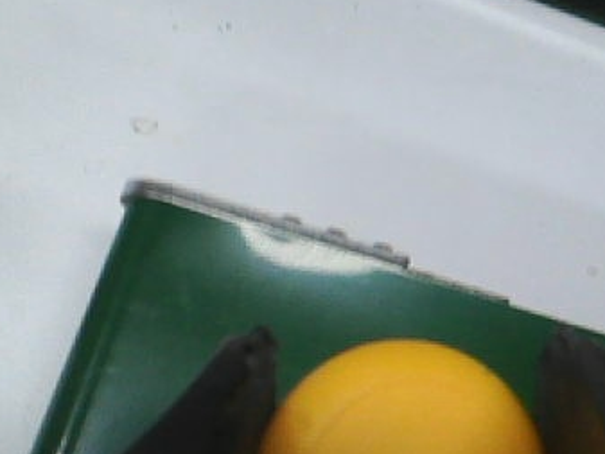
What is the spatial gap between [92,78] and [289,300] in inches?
5.17

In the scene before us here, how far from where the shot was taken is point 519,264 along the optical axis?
33.3cm

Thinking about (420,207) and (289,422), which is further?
(420,207)

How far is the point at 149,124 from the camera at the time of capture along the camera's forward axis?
32.2 centimetres

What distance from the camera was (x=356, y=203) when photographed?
0.33 meters

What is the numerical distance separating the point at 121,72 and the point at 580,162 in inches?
7.23

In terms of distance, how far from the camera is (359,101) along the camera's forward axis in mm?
342

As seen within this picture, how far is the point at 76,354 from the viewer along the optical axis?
0.23 m

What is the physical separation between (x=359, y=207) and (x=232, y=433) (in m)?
0.23

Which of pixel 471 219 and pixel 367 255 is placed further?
pixel 471 219

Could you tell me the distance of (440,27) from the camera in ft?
1.18

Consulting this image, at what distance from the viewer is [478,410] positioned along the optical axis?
0.11 m

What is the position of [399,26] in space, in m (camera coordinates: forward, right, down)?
(0.356, 0.039, -0.082)

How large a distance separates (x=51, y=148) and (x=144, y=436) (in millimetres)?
234

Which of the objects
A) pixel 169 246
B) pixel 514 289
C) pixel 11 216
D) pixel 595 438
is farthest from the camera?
pixel 514 289

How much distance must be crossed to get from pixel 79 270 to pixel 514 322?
0.14 m

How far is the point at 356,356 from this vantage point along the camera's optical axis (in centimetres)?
11.4

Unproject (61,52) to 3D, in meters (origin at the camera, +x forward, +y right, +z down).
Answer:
(0.324, -0.085, -0.062)

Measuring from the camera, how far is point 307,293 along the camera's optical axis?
0.794 ft

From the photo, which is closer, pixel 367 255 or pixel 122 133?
pixel 367 255

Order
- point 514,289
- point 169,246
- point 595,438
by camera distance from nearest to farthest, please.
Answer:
1. point 595,438
2. point 169,246
3. point 514,289

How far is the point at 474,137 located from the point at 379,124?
0.04 meters

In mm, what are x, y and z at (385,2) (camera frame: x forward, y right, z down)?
(358, 34, -92)
